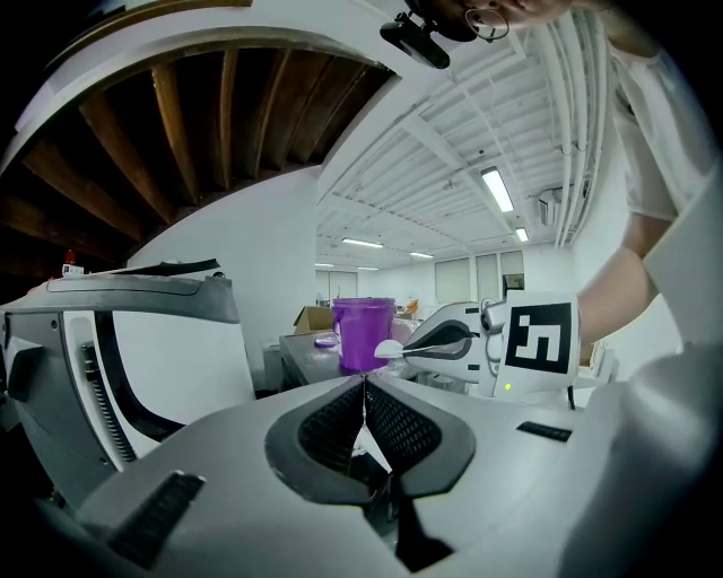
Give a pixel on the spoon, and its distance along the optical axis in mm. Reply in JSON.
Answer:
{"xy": [389, 350], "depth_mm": 225}

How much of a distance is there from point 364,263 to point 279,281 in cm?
333.6

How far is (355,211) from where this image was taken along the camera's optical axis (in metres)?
2.79

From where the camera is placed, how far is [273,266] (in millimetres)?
1497

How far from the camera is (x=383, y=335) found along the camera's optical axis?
1.278 ft

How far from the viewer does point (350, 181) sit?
7.134ft

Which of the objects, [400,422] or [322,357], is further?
[322,357]

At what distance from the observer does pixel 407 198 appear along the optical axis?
2602mm

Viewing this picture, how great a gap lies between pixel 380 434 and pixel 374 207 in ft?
10.78

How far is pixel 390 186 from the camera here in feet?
7.59

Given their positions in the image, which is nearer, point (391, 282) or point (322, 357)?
point (322, 357)

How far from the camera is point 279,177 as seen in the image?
1.44m

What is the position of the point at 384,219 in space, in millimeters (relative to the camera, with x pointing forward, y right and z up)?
(3168, 438, 1359)

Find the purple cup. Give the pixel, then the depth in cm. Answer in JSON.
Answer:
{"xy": [363, 333], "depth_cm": 37.3}

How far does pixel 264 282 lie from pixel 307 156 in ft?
4.36

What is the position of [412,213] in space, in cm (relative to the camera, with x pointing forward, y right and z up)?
(313.9, 100.2, 149.2)

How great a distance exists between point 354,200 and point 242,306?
2.36 metres

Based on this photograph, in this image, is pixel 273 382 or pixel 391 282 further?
pixel 391 282

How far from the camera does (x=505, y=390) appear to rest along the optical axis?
104mm
